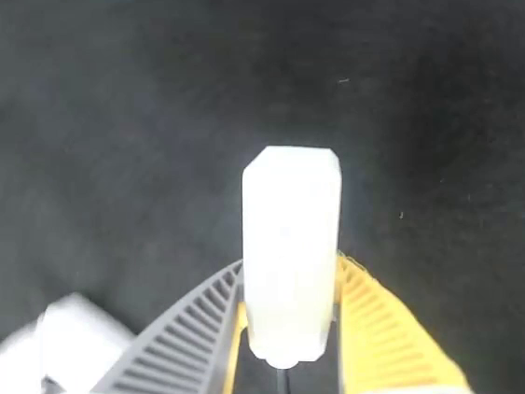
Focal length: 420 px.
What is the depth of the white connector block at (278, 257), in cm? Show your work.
Physical size ≈ 2.3 cm
Edge pixels: (243, 257), (336, 257)
Size in the image = 336 - 243 = 93 px
Distance from the camera = focal length × physical size / size in the image = 420 × 2.3 / 93 = 10.4 cm
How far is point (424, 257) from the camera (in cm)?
18.8
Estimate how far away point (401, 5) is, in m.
0.167
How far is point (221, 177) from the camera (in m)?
0.198
